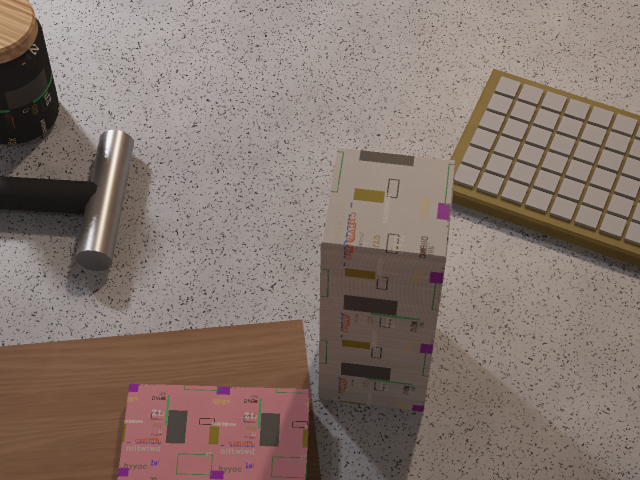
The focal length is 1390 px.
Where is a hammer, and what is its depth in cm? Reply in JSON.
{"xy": [82, 198], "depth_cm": 102.0}
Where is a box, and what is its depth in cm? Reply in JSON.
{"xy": [382, 276], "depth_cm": 81.7}
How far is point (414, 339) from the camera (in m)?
0.87
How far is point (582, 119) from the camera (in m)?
1.07
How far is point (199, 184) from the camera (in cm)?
105.7
